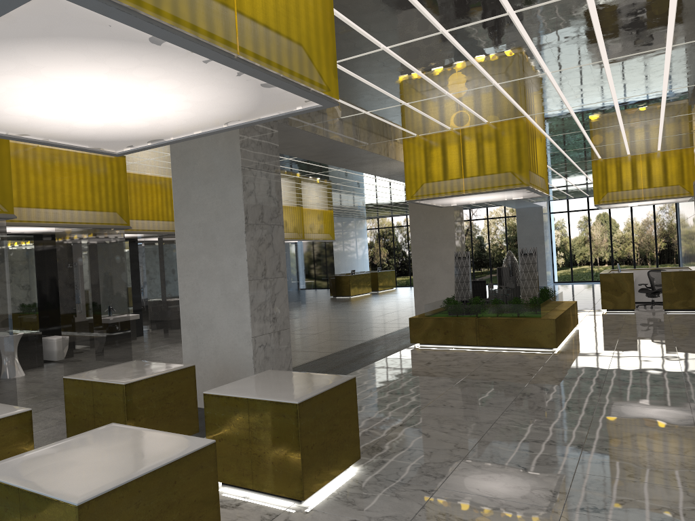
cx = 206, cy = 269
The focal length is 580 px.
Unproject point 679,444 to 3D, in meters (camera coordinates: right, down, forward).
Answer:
(6.11, 2.26, 7.50)

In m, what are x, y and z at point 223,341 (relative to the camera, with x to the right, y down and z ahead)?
(0.30, 1.32, 10.54)

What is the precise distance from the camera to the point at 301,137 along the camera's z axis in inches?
500

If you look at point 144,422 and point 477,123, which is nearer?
point 144,422

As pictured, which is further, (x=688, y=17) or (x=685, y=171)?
(x=685, y=171)

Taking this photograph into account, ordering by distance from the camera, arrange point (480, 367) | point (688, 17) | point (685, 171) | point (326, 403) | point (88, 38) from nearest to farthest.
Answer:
1. point (88, 38)
2. point (326, 403)
3. point (688, 17)
4. point (480, 367)
5. point (685, 171)

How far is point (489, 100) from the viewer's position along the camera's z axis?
12.6 metres

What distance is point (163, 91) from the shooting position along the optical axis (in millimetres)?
4879

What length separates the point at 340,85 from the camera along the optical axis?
10.8m

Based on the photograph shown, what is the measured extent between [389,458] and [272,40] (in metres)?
5.54

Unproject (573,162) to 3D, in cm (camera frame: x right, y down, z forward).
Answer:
(1465, -427, 2314)

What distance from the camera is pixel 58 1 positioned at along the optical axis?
10.4 feet

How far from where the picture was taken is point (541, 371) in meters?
12.4

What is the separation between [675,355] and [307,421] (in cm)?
1188

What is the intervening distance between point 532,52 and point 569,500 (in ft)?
23.8

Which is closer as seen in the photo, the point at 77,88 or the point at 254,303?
the point at 77,88

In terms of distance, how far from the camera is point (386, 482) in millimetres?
6787

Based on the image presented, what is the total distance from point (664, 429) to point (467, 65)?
6.42 metres

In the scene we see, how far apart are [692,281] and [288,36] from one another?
23.2 metres

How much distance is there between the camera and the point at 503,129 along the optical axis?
578 inches

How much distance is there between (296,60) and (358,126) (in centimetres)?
1007

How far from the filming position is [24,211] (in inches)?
544

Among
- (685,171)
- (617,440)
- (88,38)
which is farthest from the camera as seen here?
(685,171)
